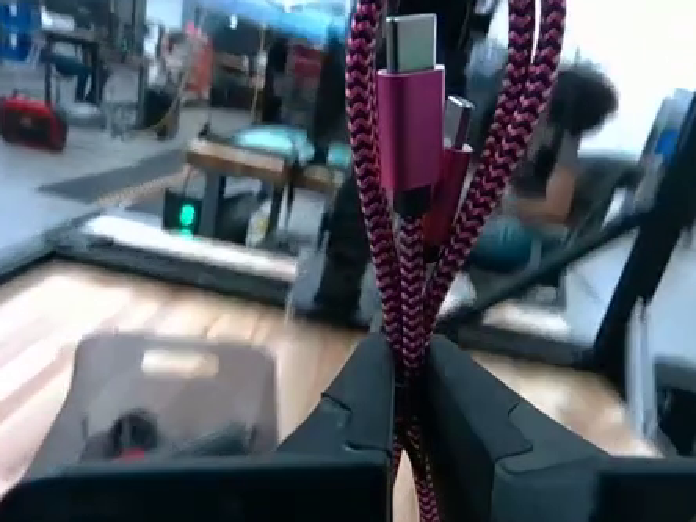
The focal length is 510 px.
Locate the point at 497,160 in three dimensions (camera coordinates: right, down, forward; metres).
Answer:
(0.025, -0.017, 0.084)

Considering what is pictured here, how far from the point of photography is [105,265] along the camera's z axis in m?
0.661

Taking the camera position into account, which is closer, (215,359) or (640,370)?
(215,359)

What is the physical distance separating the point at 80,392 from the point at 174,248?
40.3 centimetres

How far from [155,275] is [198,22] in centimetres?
517.1

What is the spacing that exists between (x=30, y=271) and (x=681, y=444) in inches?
33.90

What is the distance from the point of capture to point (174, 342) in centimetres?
38.7

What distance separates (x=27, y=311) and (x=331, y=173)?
1.196 meters

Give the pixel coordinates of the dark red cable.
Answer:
(417, 160)

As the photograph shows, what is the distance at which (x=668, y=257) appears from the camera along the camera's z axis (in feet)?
1.931

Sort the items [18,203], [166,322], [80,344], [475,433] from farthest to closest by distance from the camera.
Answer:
[18,203]
[166,322]
[80,344]
[475,433]

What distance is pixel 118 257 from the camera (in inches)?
26.32

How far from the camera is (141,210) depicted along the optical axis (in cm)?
337.1

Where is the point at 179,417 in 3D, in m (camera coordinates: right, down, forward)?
(-0.128, 0.119, 0.389)

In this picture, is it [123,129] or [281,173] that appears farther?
[123,129]

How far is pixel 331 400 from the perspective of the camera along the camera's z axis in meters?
0.075

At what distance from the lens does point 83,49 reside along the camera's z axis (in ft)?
16.683

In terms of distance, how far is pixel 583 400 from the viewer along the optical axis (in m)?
0.584
